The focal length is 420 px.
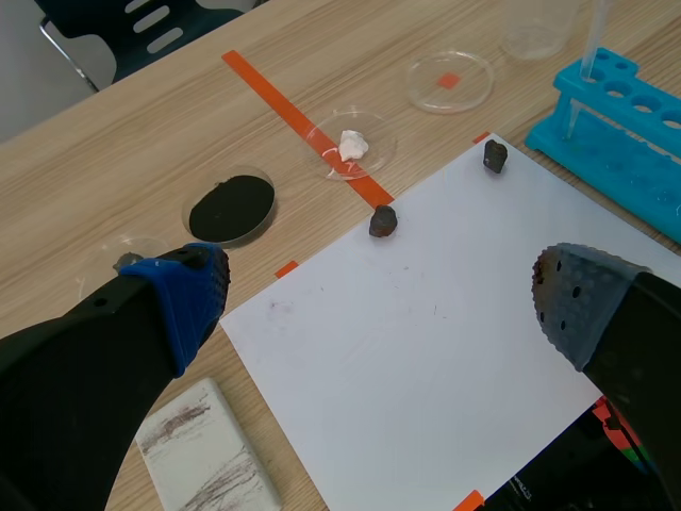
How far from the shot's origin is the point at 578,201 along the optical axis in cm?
33.7

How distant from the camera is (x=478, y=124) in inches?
15.69

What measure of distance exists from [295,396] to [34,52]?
120.6 cm

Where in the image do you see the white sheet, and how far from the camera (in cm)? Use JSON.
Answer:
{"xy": [426, 363], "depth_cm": 28.9}

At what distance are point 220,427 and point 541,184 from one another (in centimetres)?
31.2

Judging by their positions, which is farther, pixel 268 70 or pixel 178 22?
pixel 178 22

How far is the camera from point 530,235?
0.328m

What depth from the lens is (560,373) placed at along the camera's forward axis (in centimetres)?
27.2

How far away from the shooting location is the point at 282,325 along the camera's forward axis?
1.051 ft

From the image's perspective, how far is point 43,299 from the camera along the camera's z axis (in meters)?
0.371

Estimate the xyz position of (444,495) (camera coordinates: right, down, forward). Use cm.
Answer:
(5.9, 13.8, 24.7)

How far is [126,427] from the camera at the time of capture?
81 millimetres

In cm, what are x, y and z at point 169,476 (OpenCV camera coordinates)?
(-11.0, 13.5, 26.2)

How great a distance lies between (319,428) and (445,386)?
0.289ft

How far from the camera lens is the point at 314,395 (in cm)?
28.9

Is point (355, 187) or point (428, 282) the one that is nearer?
point (428, 282)

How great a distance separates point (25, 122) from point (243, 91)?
0.967 metres

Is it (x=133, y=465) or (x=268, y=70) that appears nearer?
(x=133, y=465)
